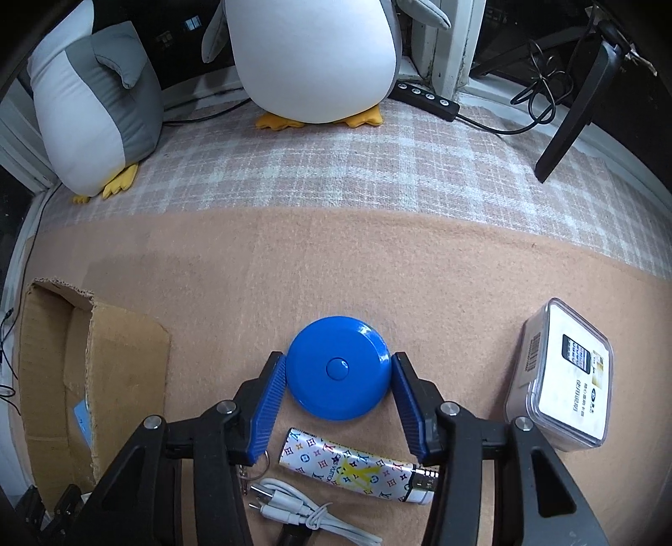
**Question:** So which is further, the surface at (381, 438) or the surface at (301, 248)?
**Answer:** the surface at (301, 248)

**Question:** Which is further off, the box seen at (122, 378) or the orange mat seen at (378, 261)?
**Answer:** the orange mat

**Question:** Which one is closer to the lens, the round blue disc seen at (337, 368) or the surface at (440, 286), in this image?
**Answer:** the round blue disc seen at (337, 368)

